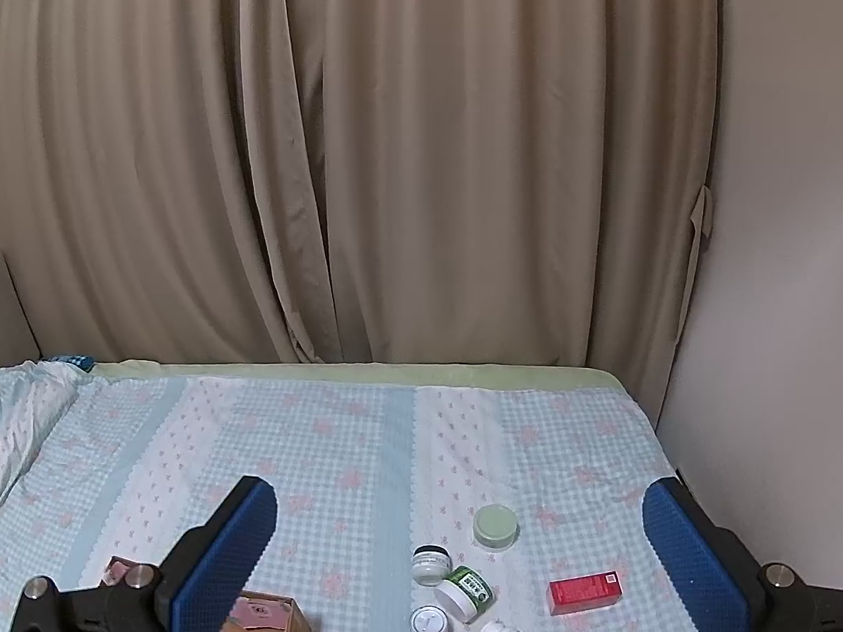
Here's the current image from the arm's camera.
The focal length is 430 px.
Q: Is the pale green lid jar at pixel x=496, y=526 too wide to go between the gripper's fingers at their full opening of 3.5 cm?
(a) No
(b) Yes
A: (b)
Q: To move the pale green lid jar at pixel x=496, y=526 onto the spot where the red box at pixel x=586, y=593 is, which way and how far in camera left/right, up/down and forward/back?
(a) right by 12 cm, up by 7 cm and back by 11 cm
(b) left by 12 cm, down by 7 cm and back by 11 cm
(c) left by 12 cm, up by 7 cm and back by 11 cm
(d) right by 12 cm, down by 7 cm and back by 11 cm
A: (d)
